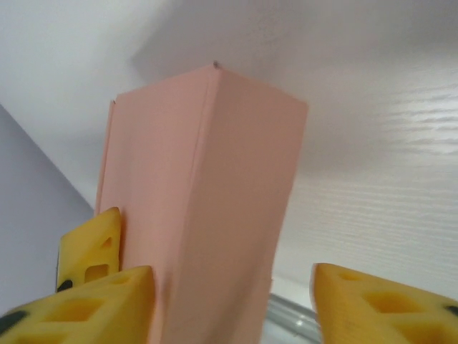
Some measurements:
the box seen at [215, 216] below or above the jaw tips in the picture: above
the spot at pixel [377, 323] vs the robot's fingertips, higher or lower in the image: lower
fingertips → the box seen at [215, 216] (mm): 23
